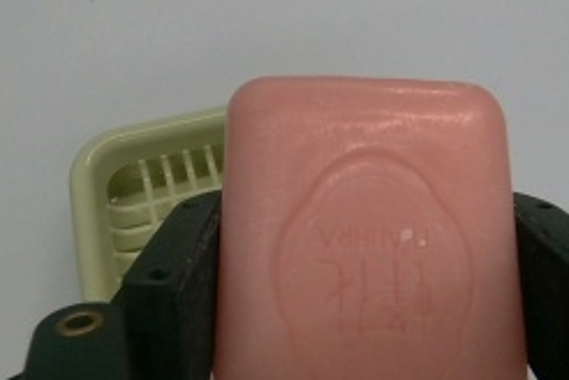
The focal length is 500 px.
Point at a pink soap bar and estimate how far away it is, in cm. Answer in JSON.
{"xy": [371, 369], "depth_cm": 7.0}
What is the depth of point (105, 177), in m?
0.19
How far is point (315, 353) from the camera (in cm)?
7.0
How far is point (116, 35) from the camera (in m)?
0.25
